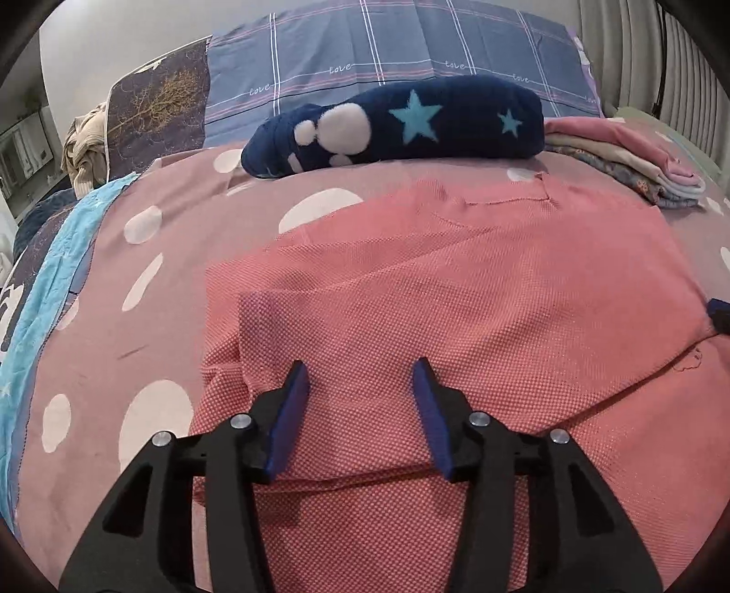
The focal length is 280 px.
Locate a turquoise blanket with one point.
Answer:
[50, 283]

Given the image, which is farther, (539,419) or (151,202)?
(151,202)

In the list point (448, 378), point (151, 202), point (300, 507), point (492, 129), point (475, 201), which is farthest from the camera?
point (151, 202)

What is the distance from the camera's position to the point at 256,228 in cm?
21.4

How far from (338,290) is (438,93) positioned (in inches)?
8.98

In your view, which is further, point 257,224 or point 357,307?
point 257,224

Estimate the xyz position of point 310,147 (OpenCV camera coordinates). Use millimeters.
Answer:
(-60, -169, 282)

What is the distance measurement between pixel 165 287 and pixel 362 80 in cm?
77.0

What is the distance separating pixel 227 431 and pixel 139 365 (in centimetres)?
13.4

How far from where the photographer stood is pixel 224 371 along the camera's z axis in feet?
0.350

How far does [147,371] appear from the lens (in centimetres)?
13.7

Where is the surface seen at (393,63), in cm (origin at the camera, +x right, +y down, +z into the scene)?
(9.0, -68.8, 61.4)

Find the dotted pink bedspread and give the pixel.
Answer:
(114, 347)

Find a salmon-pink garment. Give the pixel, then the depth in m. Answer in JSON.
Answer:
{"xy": [456, 292], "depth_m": 0.133}

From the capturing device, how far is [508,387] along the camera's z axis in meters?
0.099

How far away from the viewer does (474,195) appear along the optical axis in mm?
195

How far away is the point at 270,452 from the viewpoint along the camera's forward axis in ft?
0.214

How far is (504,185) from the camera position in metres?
0.201

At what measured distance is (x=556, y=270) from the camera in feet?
0.450

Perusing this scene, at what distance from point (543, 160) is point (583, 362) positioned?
0.262 meters
